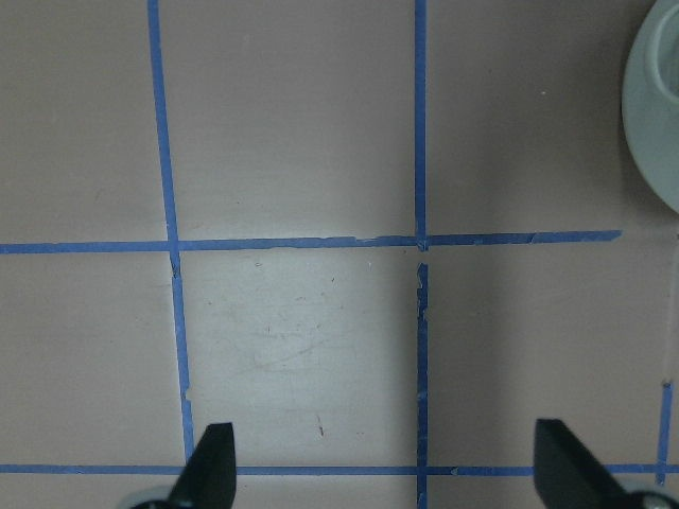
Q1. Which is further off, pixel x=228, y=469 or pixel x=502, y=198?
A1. pixel x=502, y=198

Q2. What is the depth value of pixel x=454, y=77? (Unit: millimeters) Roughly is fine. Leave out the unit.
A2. 439

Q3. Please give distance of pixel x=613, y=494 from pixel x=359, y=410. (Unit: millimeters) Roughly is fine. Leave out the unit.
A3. 404

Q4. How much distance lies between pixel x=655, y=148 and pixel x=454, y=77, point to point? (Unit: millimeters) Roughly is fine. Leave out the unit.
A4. 179

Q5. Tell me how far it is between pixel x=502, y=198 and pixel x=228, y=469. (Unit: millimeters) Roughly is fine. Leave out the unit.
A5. 381

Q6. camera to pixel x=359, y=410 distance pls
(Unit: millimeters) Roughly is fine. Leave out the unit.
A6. 497

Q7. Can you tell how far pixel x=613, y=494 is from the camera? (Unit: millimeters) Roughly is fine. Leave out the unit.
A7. 109

